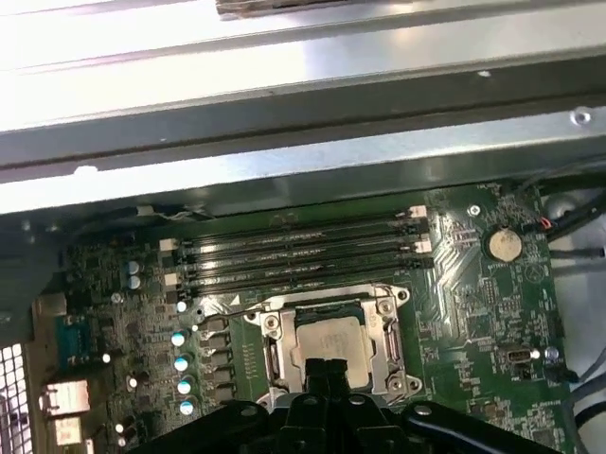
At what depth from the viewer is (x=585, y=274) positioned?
24.7 cm

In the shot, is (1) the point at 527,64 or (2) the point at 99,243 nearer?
(1) the point at 527,64

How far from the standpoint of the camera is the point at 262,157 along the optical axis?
0.282 feet

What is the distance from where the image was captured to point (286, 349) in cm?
22.4

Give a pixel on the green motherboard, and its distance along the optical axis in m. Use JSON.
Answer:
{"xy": [474, 283], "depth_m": 0.233}

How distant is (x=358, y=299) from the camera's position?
228 mm

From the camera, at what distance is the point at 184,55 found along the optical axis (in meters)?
0.263

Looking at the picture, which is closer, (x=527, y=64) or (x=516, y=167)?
(x=527, y=64)

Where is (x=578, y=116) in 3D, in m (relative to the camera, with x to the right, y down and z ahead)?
(0.065, -0.027, 0.087)

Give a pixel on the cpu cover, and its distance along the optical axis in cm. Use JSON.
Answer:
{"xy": [378, 340], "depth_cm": 22.5}

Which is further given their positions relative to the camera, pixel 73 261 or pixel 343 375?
pixel 73 261

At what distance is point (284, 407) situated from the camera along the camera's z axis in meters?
0.113

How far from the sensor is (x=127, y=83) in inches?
10.30

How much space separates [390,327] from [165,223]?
151mm

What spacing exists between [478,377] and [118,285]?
231mm

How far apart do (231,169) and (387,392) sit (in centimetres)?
19.0

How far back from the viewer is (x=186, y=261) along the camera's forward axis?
0.223 meters

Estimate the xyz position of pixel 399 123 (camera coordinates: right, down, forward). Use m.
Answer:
(0.023, -0.025, 0.086)

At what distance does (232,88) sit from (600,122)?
224 millimetres
